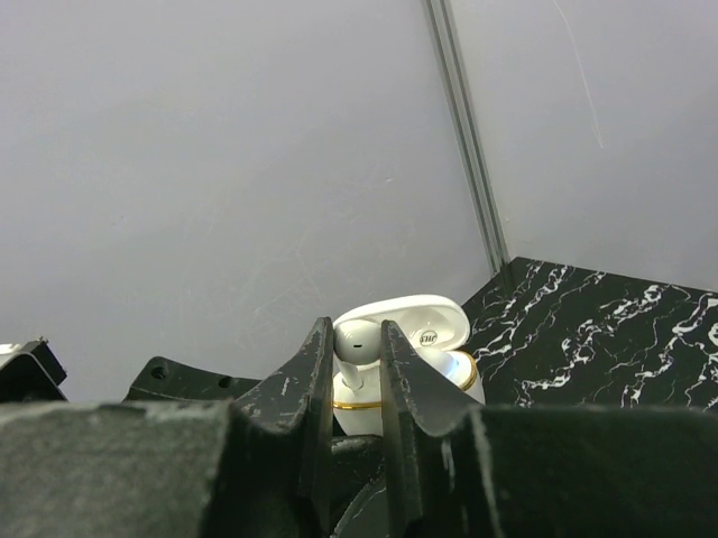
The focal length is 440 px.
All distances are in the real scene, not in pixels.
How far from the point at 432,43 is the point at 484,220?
341 mm

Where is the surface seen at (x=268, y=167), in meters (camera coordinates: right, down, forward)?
(-0.131, -0.147, 0.605)

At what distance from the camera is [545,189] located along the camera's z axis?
766mm

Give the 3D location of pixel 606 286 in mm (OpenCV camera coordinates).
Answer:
(412, 21, 740)

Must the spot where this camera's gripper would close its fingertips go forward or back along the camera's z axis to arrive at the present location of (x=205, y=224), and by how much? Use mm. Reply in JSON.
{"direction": "forward", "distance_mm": 422}

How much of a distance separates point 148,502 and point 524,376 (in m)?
0.670

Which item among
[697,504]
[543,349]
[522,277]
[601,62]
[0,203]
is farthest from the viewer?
[522,277]

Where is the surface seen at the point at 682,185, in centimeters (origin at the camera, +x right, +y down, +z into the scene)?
(43.8, -12.1, 59.6)

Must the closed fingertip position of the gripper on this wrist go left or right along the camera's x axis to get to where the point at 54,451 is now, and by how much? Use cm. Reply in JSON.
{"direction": "left", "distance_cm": 2.1}

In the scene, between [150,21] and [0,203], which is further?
[150,21]

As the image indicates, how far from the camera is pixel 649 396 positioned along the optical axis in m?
0.541

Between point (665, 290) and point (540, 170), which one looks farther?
point (540, 170)

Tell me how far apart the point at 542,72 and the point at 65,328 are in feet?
2.386

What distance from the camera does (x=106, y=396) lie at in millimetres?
538

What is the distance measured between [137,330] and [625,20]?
71.9 centimetres

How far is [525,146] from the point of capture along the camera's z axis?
746mm

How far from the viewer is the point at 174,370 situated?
206 mm

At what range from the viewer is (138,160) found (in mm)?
512

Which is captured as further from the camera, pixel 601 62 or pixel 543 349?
pixel 543 349

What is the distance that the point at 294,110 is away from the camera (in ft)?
2.009

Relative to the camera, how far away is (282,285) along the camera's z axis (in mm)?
653

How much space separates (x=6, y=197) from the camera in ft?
1.470

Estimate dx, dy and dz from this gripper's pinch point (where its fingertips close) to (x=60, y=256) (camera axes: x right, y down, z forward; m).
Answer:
(-0.336, -0.039, 0.335)

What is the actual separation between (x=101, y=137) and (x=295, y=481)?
0.540 meters

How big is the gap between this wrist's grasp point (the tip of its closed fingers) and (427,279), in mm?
691

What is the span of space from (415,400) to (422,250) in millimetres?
734

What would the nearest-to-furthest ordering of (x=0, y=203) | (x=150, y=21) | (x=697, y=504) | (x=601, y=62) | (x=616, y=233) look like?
(x=697, y=504) < (x=0, y=203) < (x=150, y=21) < (x=601, y=62) < (x=616, y=233)
